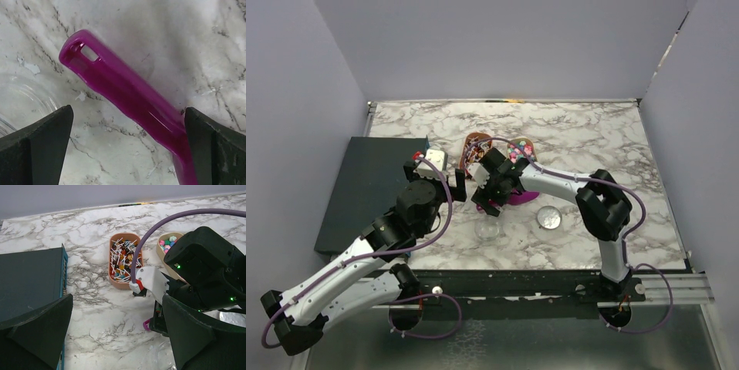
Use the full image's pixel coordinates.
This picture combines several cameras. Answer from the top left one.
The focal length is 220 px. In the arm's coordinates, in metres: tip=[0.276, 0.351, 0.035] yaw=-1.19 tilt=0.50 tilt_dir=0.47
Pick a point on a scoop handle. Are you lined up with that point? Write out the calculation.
Scoop handle: at (123, 90)
Spot straight below the gripper: (127, 112)
Gap right in the picture ≈ 0.000 m
Gap up in the picture ≈ 0.021 m
Picture right, in the arm's axes = (cos(yaw), sin(yaw)) = (cos(-1.19), sin(-1.19)) = (0.372, -0.928)
Picture up, in the arm's axes = (-sin(yaw), cos(yaw)) = (0.928, 0.372)
Move = gap right × picture right + gap up × picture up = 0.000 × (0.372, -0.928) + 0.021 × (0.928, 0.372) = (0.019, 0.008) m
Goal = tip + move = (0.276, 0.351) + (0.019, 0.008) = (0.295, 0.359) m
Distance to move = √(0.019² + 0.008²) = 0.021 m
Lined up (within 0.02 m)? 0.021 ≥ 0.02, so no
